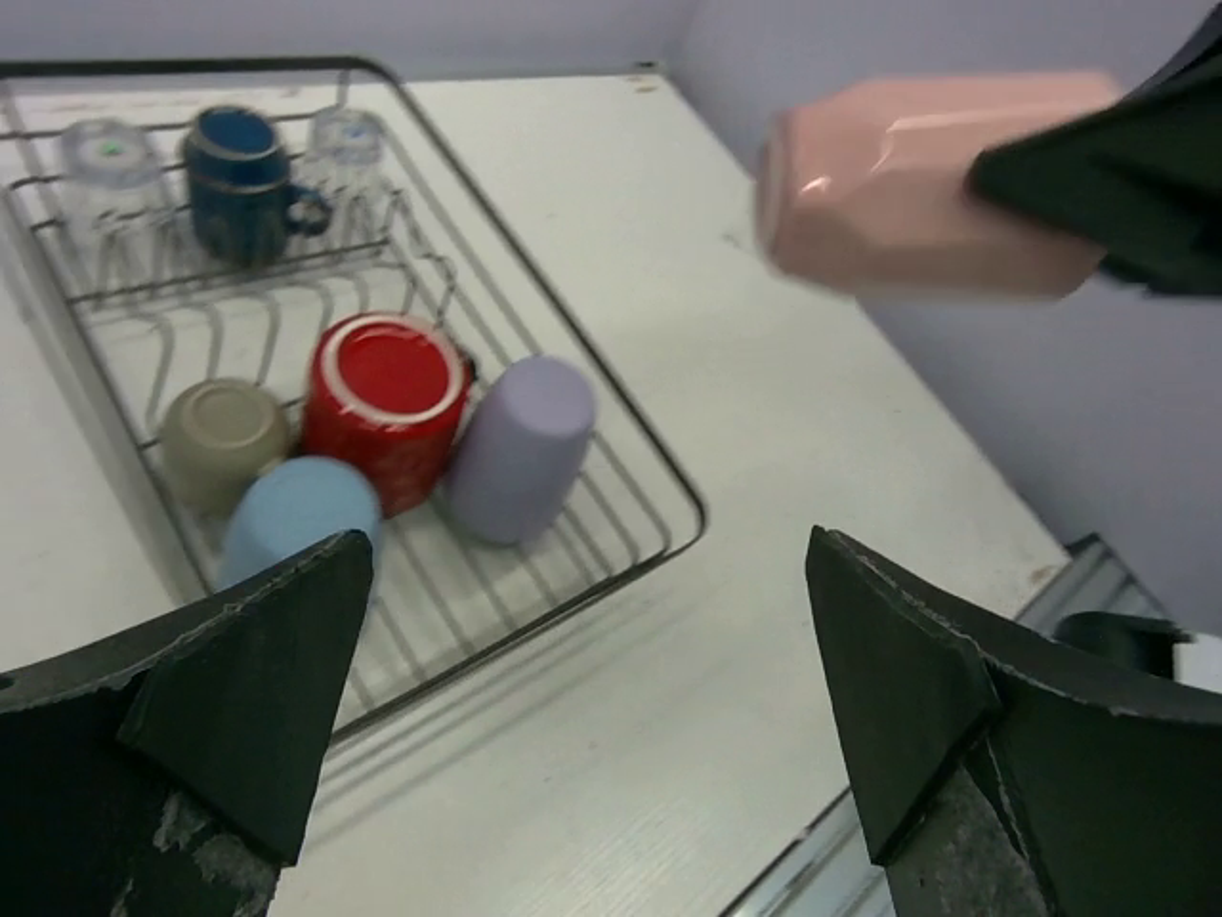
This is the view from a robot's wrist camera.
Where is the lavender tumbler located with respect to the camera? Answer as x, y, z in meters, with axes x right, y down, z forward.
(-0.054, -0.004, 0.390)
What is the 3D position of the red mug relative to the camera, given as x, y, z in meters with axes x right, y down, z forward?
(-0.121, -0.045, 0.385)
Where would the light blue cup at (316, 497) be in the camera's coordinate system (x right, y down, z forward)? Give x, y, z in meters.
(-0.130, 0.014, 0.313)
